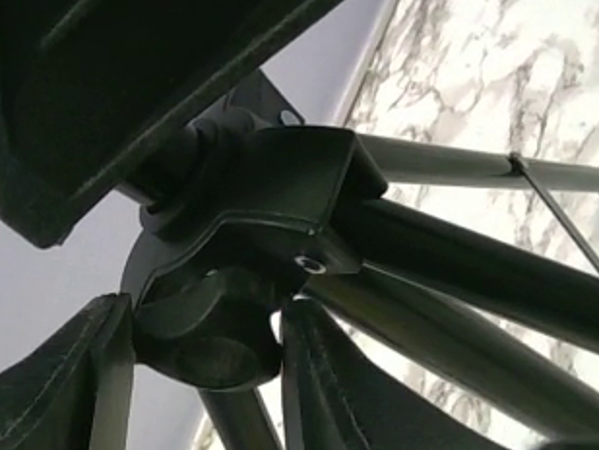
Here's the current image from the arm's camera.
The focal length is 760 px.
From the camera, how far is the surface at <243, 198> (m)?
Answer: 0.138 m.
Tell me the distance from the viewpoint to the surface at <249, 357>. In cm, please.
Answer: 13.3 cm.
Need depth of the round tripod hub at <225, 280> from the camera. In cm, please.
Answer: 13.2 cm.
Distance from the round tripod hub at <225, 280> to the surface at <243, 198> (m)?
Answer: 0.016 m.
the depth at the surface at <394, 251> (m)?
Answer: 0.137 m.
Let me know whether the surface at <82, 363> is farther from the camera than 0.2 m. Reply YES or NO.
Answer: NO.
